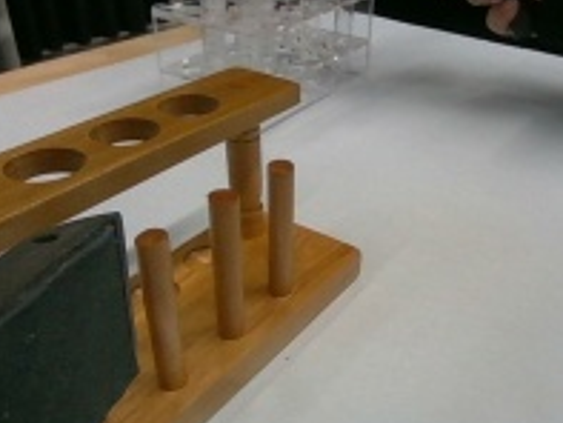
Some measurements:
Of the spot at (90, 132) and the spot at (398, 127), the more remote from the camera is the spot at (398, 127).
